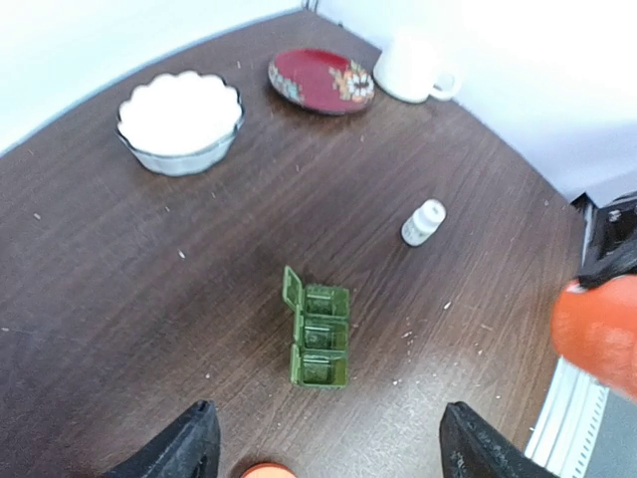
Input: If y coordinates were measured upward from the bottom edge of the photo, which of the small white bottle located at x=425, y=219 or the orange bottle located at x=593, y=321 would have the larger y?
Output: the small white bottle
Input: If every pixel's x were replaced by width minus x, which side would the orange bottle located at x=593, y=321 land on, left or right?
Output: left
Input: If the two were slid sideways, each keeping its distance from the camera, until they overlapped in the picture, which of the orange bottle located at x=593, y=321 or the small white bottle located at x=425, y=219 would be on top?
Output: the orange bottle
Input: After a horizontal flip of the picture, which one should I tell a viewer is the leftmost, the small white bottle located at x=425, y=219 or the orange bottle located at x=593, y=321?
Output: the orange bottle
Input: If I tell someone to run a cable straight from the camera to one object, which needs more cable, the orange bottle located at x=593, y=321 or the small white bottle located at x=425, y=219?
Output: the small white bottle
